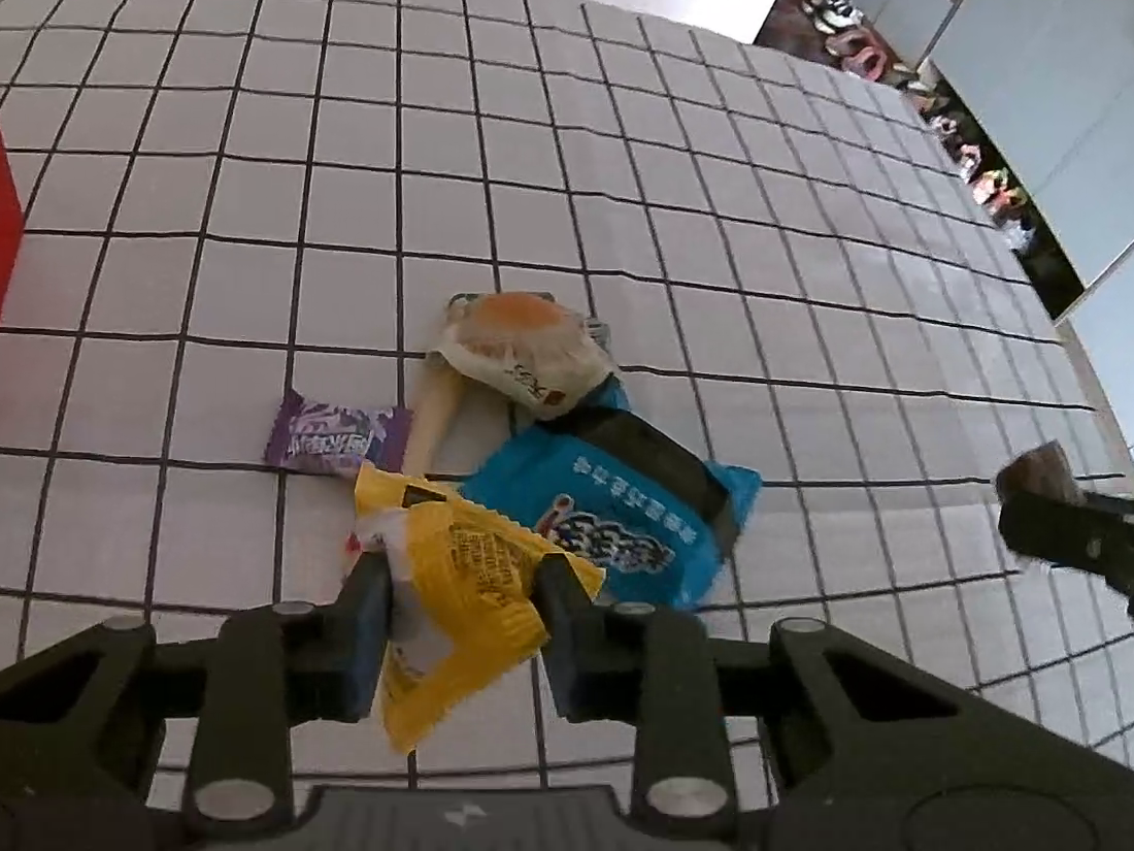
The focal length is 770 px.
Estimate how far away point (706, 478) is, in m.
0.215
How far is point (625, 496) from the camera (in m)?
0.212
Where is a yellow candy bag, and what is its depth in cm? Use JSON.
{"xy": [461, 563], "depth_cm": 13.2}
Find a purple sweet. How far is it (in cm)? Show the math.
Position in the image: (312, 437)
Opposite edges: (273, 426), (403, 447)
Apparent span = √((403 − 273)² + (447 − 426)²) = 132 px
True span ≈ 4.0 cm
Depth = focal length × true span / apparent span = 770 × 4.0 / 132 = 23.3 cm
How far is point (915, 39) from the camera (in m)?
1.988
